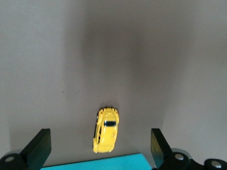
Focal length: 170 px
Operator: In the wrist image, what vertical offset does the teal bin @ <102, 161> have from the end effector's pointing axis?
(A) 17.4 cm down (B) 17.4 cm up
Robot: A
Operator: After a 10 cm push forward along its pointing axis, is the end effector still shy of the yellow beetle car @ <106, 131>?
(A) No (B) Yes
Robot: B
